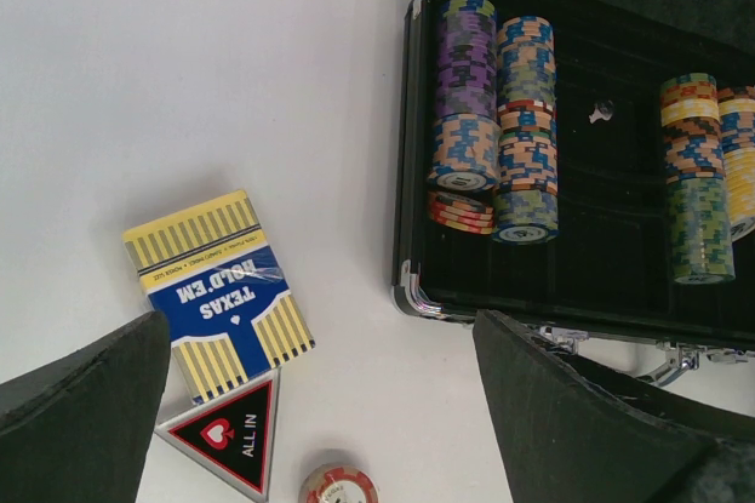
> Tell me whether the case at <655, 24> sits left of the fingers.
no
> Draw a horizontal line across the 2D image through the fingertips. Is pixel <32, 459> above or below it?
below
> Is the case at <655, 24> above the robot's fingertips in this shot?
yes
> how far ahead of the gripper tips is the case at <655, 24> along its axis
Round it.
28 cm
